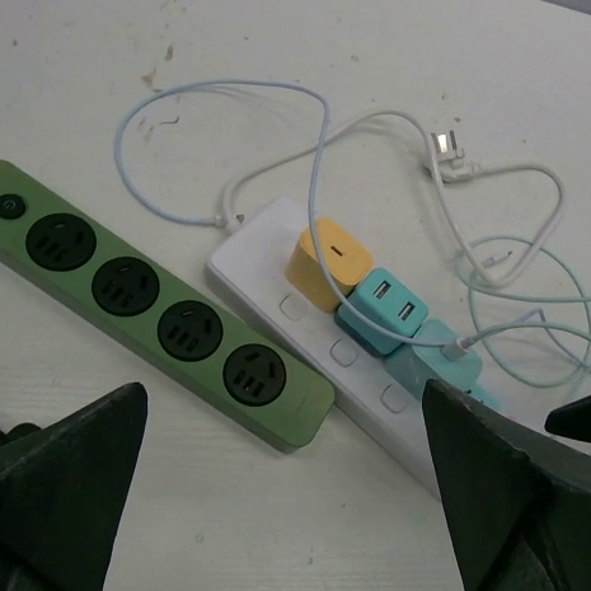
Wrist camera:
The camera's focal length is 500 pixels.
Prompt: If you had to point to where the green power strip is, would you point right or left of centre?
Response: left

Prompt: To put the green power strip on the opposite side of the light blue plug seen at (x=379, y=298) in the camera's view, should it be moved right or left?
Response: right

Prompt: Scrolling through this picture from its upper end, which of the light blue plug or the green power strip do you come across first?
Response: the green power strip

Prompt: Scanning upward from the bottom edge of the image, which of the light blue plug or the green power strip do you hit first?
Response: the light blue plug

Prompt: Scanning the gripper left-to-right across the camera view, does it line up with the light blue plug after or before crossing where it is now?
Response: after

